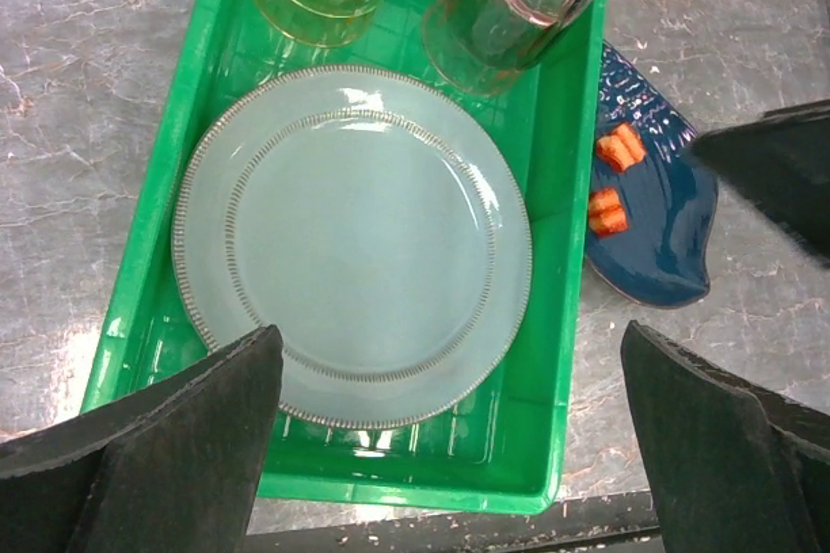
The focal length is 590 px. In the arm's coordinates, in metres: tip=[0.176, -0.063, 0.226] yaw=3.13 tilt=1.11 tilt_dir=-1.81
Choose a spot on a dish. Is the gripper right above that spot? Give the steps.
Dish: pixel (353, 236)
Going straight down, the gripper lands at: (306, 359)
Error right in the picture: about 0.025 m
Error up in the picture: about 0.074 m
Picture right, in the arm's axes = (cos(yaw), sin(yaw)) = (cos(3.13), sin(3.13)) = (-1.000, 0.012)
Picture up, in the arm's axes = (-sin(yaw), cos(yaw)) = (-0.012, -1.000)
Move = error right * picture right + error up * picture up = 0.025 * (-1.000, 0.012) + 0.074 * (-0.012, -1.000) = (-0.026, -0.074) m
Target = tip + move = (0.176, -0.063) + (-0.026, -0.074) = (0.150, -0.137) m
Distance to move = sqrt((-0.026)^2 + (-0.074)^2) = 0.078 m
Lined up (within 0.02 m)? 0.078 >= 0.02, so no
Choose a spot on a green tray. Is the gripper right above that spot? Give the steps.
Green tray: pixel (473, 460)
Going straight down, the gripper lands at: (306, 359)
Error right in the picture: about 0.113 m
Error up in the picture: about -0.063 m
Picture right, in the arm's axes = (cos(yaw), sin(yaw)) = (cos(3.13), sin(3.13)) = (-1.000, 0.012)
Picture up, in the arm's axes = (-sin(yaw), cos(yaw)) = (-0.012, -1.000)
Move = error right * picture right + error up * picture up = 0.113 * (-1.000, 0.012) + (-0.063) * (-0.012, -1.000) = (-0.112, 0.064) m
Target = tip + move = (0.176, -0.063) + (-0.112, 0.064) = (0.064, 0.001) m
Distance to move = sqrt((-0.112)^2 + 0.064^2) = 0.129 m
Lined up (within 0.02 m)? 0.129 >= 0.02, so no
